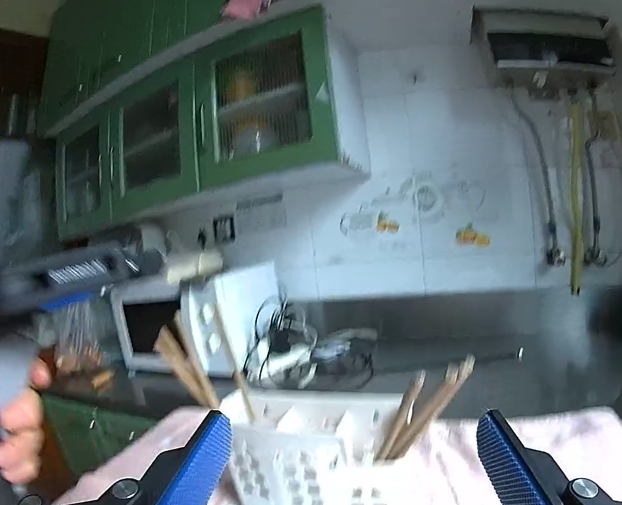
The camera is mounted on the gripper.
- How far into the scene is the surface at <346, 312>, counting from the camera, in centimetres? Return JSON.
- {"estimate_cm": 110}
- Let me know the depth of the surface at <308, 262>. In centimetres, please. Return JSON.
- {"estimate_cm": 115}
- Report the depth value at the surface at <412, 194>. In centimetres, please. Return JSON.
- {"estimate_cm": 102}
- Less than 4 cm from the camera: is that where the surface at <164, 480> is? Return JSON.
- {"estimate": false}
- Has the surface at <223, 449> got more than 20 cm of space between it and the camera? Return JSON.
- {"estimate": false}
